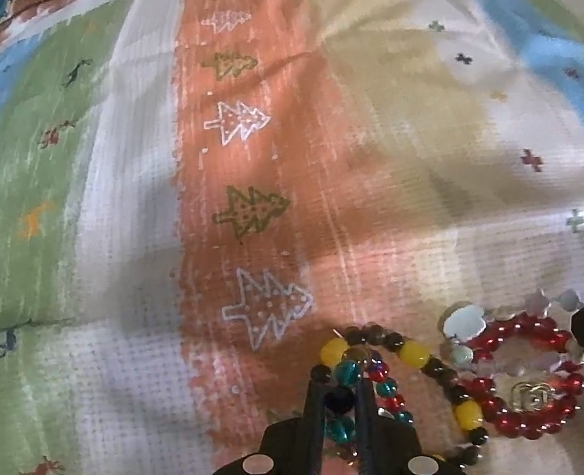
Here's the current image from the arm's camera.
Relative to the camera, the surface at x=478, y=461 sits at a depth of 14.3 cm.
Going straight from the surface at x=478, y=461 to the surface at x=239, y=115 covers 24.5 cm.
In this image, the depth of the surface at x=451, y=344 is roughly 17.2 cm.
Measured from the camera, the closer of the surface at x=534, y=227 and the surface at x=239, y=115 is the surface at x=534, y=227.
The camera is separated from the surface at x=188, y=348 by 17.0 cm.
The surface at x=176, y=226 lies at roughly 20.9 cm from the camera.
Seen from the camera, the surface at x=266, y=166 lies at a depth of 22.7 cm.
